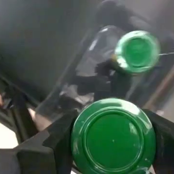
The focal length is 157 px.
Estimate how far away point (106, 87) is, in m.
0.29
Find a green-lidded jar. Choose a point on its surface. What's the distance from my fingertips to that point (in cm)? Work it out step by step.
Where the fingertips would meet: at (110, 115), depth ≈ 11.0 cm
Green-lidded jar: at (112, 135), depth ≈ 8.2 cm
Forward = object depth - fingertip depth = 8.2 - 11.0 = -2.8 cm
Right of the fingertips ≈ -0.1 cm
Down from the fingertips ≈ 0.6 cm
Straight-line distance = √(forward² + right² + down²) = √((-2.8)² + (-0.1)² + 0.6²) = 2.9 cm
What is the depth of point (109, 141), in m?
0.08
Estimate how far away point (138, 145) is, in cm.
7.9
